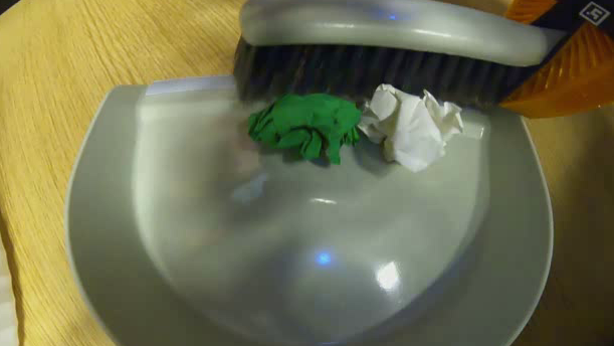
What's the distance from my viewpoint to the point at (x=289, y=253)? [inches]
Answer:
Roughly 5.6in
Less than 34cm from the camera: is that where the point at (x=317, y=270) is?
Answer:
Yes
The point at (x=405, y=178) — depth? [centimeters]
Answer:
Roughly 15.1cm
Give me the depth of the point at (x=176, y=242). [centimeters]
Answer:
Roughly 14.0cm
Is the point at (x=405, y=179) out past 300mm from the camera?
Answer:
No
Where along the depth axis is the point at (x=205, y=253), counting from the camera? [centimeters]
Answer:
Roughly 14.0cm
